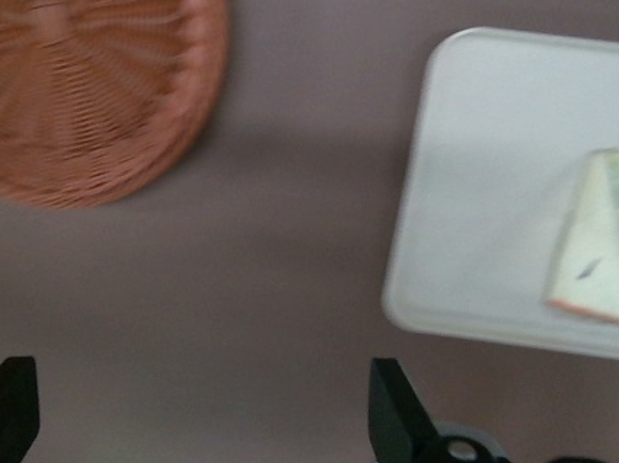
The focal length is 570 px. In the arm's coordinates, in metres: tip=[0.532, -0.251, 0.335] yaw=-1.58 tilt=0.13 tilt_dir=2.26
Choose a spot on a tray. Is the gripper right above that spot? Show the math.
Tray: at (479, 176)
Going straight down, the gripper lands at: (273, 147)
Offset right in the picture: about 0.174 m
Offset up in the picture: about -0.023 m
Picture right, in the arm's axes = (cos(yaw), sin(yaw)) = (cos(-1.58), sin(-1.58)) = (-0.009, -1.000)
Picture up, in the arm's axes = (-sin(yaw), cos(yaw)) = (1.000, -0.009)
Move = offset right * picture right + offset up * picture up = 0.174 * (-0.009, -1.000) + (-0.023) * (1.000, -0.009) = (-0.025, -0.174) m
Target = tip + move = (0.532, -0.251) + (-0.025, -0.174) = (0.507, -0.425) m
Length of the move = sqrt((-0.025)^2 + (-0.174)^2) = 0.176 m
Lined up (within 0.02 m)? 0.176 >= 0.02, so no
